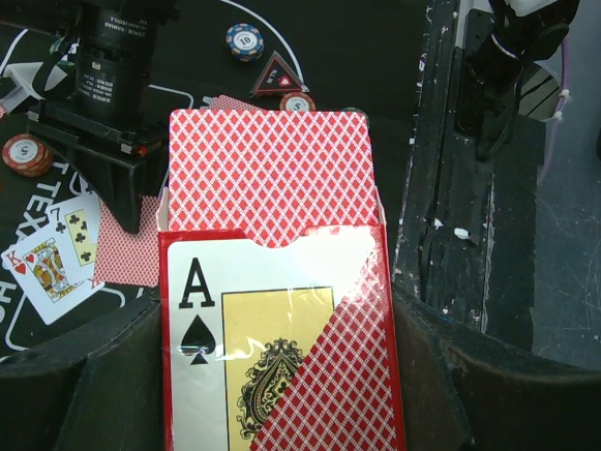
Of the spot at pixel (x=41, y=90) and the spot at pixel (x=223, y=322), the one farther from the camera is the spot at pixel (x=41, y=90).
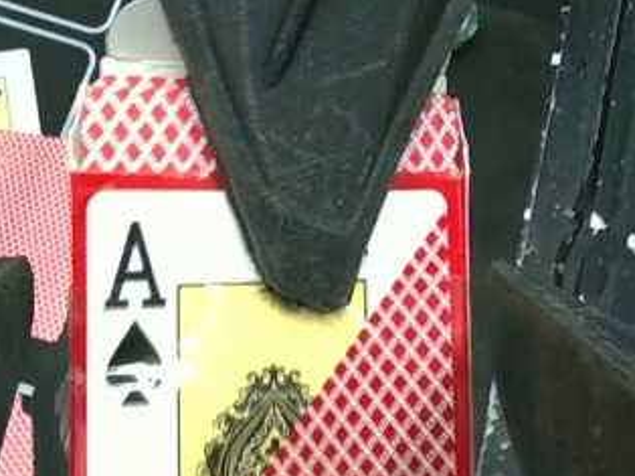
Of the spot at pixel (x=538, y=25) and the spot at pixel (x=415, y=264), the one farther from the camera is the spot at pixel (x=538, y=25).
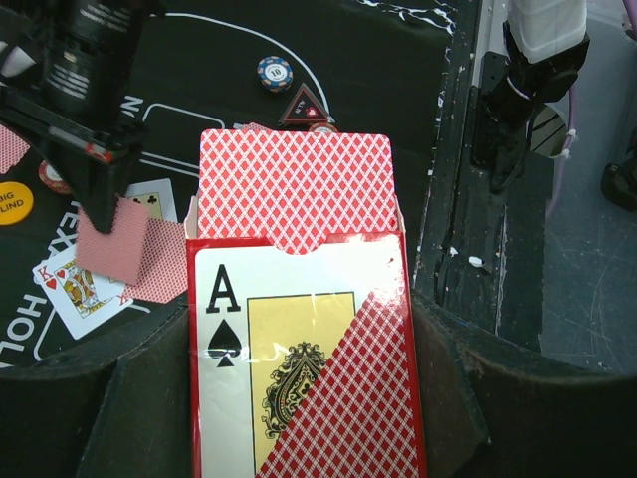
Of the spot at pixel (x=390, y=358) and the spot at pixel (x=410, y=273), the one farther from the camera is the spot at pixel (x=410, y=273).
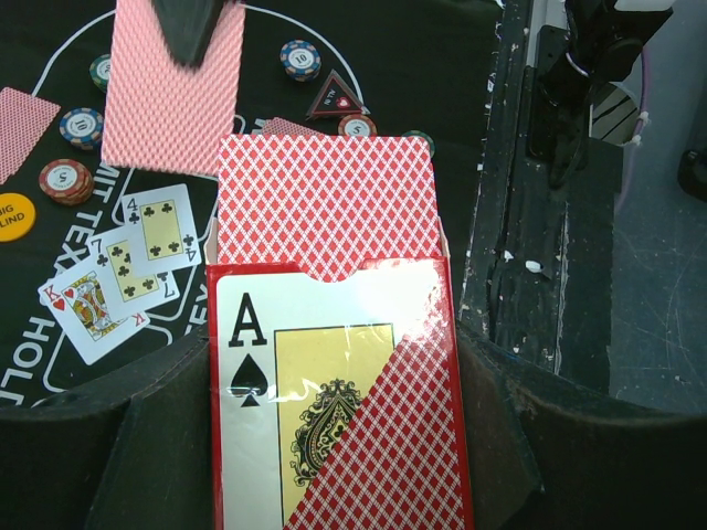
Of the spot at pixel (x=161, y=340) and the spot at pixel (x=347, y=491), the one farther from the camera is the spot at pixel (x=161, y=340).
